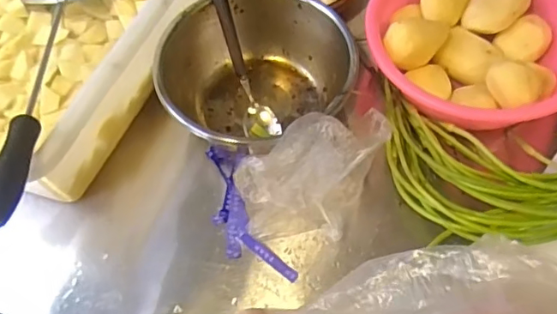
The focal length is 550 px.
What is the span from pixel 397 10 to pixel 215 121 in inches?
9.68

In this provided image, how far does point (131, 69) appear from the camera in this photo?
0.598 m

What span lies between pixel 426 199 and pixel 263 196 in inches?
6.60

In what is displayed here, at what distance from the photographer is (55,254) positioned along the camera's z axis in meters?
0.691

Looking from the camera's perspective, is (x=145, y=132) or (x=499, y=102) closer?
(x=499, y=102)

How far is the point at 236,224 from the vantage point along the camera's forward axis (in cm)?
56.8

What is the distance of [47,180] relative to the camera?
532 millimetres

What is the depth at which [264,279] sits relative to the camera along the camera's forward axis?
54.3 centimetres

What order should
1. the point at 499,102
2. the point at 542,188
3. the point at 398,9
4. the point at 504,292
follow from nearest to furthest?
the point at 504,292 < the point at 542,188 < the point at 499,102 < the point at 398,9

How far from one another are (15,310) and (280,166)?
400 mm

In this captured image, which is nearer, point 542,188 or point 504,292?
point 504,292

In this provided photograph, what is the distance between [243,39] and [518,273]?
1.282ft

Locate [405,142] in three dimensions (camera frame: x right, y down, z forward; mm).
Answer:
(138, -15, 591)

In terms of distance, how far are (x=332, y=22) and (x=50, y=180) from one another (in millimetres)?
321

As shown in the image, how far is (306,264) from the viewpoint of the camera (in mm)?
550

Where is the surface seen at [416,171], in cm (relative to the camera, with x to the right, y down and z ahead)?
(14.6, 1.5, 57.7)

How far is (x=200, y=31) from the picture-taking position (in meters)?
0.616

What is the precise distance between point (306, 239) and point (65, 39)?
0.330 m

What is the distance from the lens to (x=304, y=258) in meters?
0.552

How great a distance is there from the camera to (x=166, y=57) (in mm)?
587

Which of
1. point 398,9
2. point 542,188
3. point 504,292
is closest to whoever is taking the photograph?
point 504,292

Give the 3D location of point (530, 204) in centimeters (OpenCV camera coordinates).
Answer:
(24.2, 4.6, 51.4)

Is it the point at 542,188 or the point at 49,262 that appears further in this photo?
the point at 49,262
